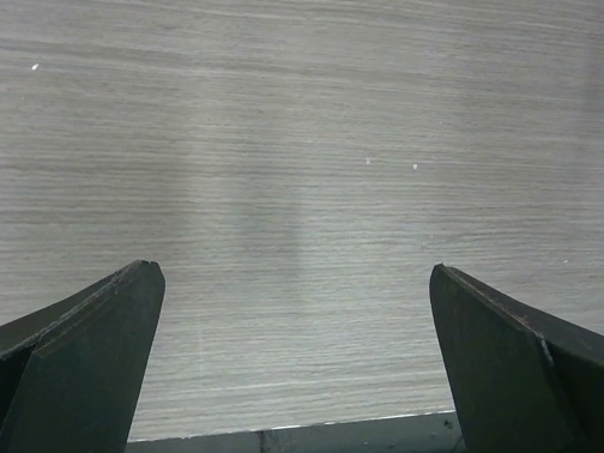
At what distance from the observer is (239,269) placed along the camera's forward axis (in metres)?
0.292

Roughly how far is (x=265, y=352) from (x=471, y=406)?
0.647ft

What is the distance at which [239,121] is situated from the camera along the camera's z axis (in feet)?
0.945

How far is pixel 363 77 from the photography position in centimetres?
30.7

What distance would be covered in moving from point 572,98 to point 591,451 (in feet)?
1.144

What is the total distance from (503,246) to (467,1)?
17.5 cm

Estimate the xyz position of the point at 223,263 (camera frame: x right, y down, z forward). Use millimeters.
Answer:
(-48, 22, 289)

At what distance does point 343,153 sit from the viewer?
30.6cm

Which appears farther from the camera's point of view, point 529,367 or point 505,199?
point 505,199

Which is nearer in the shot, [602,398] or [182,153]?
[602,398]

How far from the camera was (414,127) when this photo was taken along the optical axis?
12.50 inches

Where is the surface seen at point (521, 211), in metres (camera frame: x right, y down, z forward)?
(0.161, -0.011, 0.342)

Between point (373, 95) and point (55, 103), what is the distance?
0.192 m

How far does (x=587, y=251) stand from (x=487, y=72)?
159 mm

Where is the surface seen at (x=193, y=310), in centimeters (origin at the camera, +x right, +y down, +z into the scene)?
(-6.6, 5.1, 28.6)

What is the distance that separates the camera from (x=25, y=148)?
0.851 ft

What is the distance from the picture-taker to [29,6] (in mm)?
257

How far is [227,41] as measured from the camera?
284 millimetres

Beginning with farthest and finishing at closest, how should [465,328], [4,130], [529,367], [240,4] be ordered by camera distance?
[240,4] > [4,130] > [465,328] > [529,367]

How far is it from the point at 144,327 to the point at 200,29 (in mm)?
207

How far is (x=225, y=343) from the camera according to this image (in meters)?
0.292

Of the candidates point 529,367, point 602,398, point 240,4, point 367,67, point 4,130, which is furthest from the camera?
point 367,67
